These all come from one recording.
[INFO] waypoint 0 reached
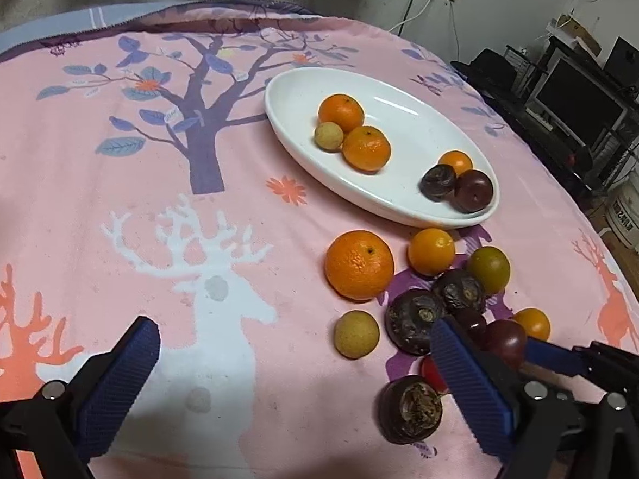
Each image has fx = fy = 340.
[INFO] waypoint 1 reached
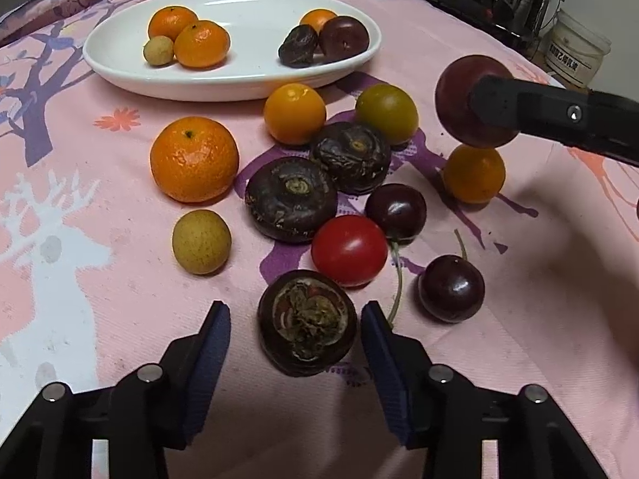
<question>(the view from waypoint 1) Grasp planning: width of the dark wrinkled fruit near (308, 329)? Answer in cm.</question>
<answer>3.7 cm</answer>
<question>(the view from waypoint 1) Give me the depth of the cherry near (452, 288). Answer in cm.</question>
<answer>12.1 cm</answer>
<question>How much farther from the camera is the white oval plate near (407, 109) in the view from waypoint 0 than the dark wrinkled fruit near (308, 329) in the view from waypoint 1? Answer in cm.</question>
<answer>28.8 cm</answer>
